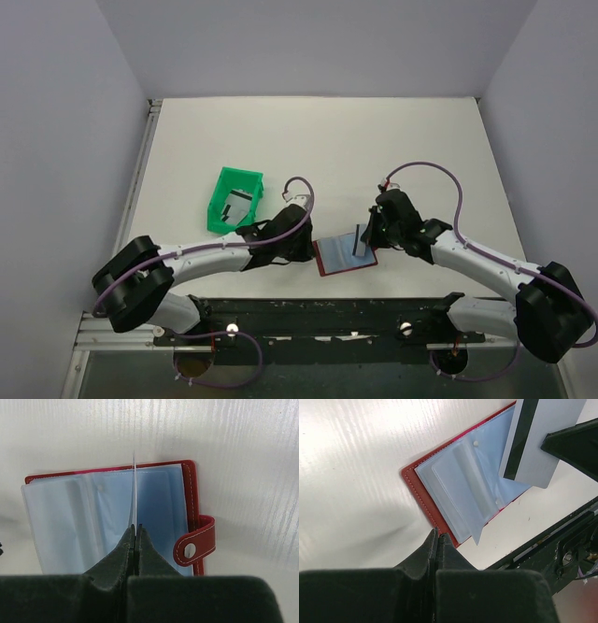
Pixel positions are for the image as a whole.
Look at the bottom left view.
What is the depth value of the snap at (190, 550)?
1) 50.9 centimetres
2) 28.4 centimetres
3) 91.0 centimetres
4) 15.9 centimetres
4) 15.9 centimetres
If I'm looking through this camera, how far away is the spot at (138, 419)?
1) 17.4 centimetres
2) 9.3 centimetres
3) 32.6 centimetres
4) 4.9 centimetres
1) 17.4 centimetres
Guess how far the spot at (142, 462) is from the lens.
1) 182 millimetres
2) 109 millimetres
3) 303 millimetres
1) 182 millimetres
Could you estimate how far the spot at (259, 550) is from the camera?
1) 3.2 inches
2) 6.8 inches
2) 6.8 inches
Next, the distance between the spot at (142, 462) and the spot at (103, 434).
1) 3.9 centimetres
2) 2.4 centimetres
1) 3.9 centimetres
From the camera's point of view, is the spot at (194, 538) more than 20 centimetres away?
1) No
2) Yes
1) No
